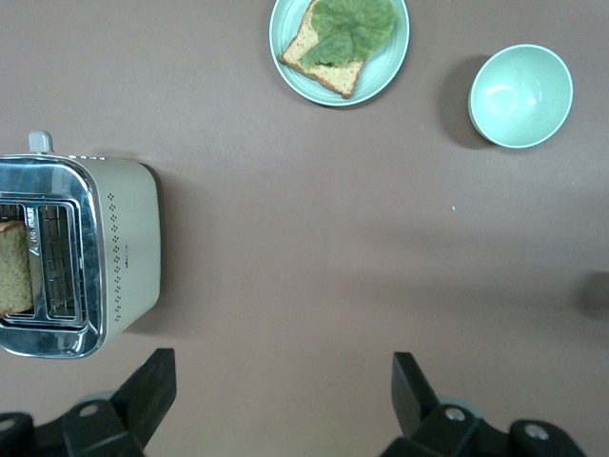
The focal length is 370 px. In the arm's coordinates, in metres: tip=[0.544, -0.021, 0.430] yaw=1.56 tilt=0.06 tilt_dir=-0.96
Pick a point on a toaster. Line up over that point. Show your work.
Toaster: at (80, 253)
Spot straight below the gripper: (314, 238)
Gap right in the picture ≈ -0.272 m
Gap up in the picture ≈ 0.009 m (measured parallel to the ground, though from here the point appears below the landing spot)
Picture right, in the arm's axes = (cos(yaw), sin(yaw)) = (cos(1.56), sin(1.56)) = (0.011, 1.000)
Picture up, in the arm's axes = (-sin(yaw), cos(yaw)) = (-1.000, 0.011)
Move = gap right × picture right + gap up × picture up = -0.272 × (0.011, 1.000) + 0.009 × (-1.000, 0.011) = (-0.012, -0.272) m
Goal = tip + move = (0.544, -0.021) + (-0.012, -0.272) = (0.532, -0.293) m
Distance to move = √((-0.012)² + (-0.272)²) = 0.272 m
Lined up to begin with (within 0.02 m)? 0.272 ≥ 0.02, so no
